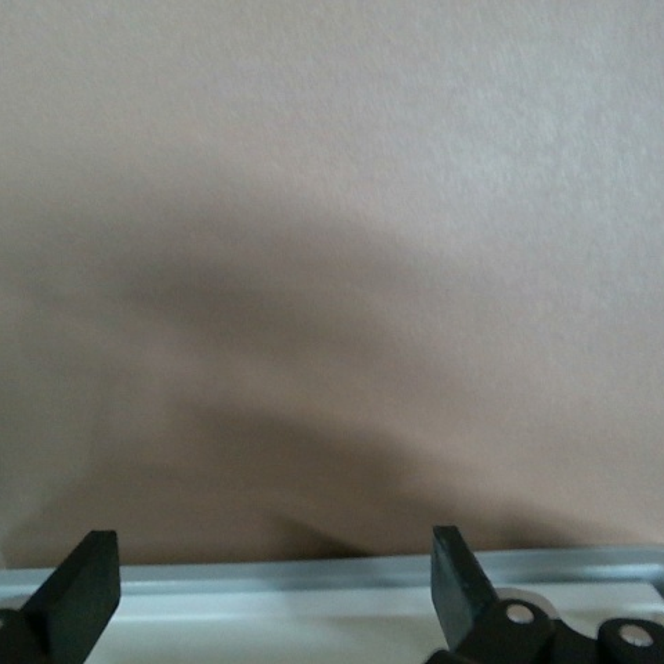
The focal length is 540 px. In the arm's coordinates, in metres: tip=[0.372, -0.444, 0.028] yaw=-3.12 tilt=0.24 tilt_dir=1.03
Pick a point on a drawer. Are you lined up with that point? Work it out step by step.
Drawer: pixel (320, 589)
Spot straight below the gripper: (295, 479)
Gap right in the image ≈ 0.010 m
Gap up in the image ≈ -0.034 m
Image right, in the arm's axes = (cos(yaw), sin(yaw)) = (cos(-3.12), sin(-3.12)) = (-1.000, -0.022)
Image up, in the arm's axes = (-sin(yaw), cos(yaw)) = (0.022, -1.000)
Move = gap right × image right + gap up × image up = 0.010 × (-1.000, -0.022) + (-0.034) × (0.022, -1.000) = (-0.011, 0.034) m
New position = tip + move = (0.372, -0.444) + (-0.011, 0.034) = (0.361, -0.410) m
Distance to move = √((-0.011)² + 0.034²) = 0.036 m
Lined up (within 0.02 m)? 0.036 ≥ 0.02, so no
